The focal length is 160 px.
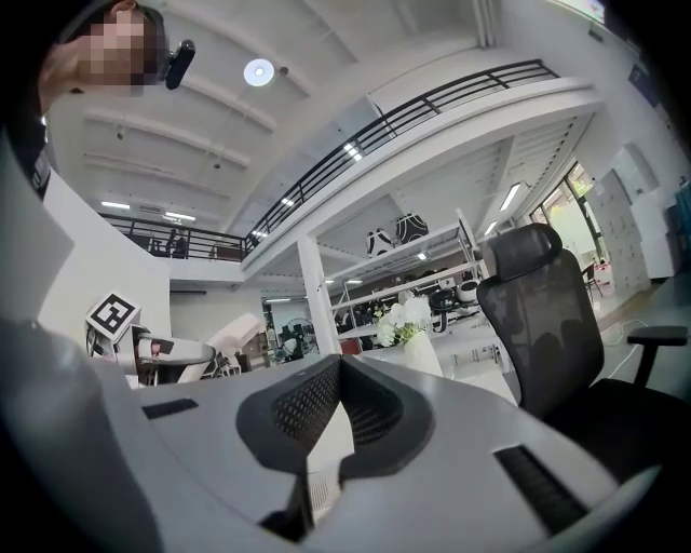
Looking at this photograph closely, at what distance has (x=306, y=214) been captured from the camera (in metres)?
2.407

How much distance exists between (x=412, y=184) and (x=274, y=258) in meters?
2.733

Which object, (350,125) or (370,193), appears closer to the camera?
(370,193)

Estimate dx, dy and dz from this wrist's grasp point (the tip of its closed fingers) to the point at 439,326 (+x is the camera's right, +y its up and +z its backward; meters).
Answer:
(0.933, -0.447, -1.296)

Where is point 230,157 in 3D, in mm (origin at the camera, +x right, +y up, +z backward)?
(-3475, 3614, -3753)

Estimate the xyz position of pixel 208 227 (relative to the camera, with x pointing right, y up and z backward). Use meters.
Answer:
(-6.097, 2.149, -5.989)

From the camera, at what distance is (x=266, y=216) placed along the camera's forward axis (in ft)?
11.551

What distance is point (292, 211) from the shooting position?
3153 mm

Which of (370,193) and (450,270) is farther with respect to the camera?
(370,193)

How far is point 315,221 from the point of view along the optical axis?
2.334m

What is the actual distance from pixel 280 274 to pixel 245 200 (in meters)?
2.618

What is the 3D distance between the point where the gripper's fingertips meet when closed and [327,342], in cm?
222.3

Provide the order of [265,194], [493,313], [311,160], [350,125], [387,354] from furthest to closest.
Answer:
[265,194]
[311,160]
[350,125]
[387,354]
[493,313]

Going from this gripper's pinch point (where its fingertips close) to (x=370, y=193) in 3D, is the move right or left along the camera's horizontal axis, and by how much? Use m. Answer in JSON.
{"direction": "right", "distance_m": 0.339}

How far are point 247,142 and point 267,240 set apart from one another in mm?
3764

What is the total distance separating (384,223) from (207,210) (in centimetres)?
720.0

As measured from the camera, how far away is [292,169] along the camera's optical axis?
4.906 metres

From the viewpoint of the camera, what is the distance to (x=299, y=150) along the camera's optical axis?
3.467m

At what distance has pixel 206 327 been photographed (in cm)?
363.8

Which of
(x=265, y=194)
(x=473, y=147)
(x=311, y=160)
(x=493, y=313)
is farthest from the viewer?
(x=265, y=194)

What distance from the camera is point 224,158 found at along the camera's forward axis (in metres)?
3.764

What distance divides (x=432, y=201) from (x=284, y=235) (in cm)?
276.8

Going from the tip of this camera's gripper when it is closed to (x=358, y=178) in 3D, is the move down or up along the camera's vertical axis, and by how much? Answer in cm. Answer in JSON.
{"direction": "up", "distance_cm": 129.1}

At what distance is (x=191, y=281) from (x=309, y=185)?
3.529 m

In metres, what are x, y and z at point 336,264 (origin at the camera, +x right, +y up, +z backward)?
(-0.224, 0.319, -4.807)

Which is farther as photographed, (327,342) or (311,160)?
(311,160)

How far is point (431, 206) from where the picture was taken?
2.800m
